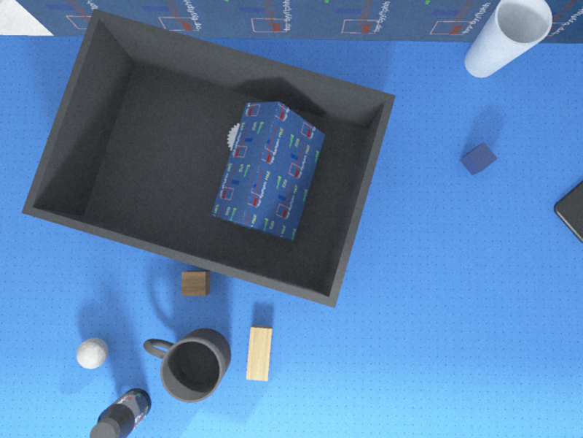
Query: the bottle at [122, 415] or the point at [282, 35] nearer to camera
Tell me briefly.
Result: That's the bottle at [122, 415].
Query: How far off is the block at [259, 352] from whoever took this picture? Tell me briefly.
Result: It's 562mm away.
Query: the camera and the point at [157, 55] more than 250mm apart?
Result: Yes.
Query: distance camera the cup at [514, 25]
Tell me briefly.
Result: Maybe 556mm.
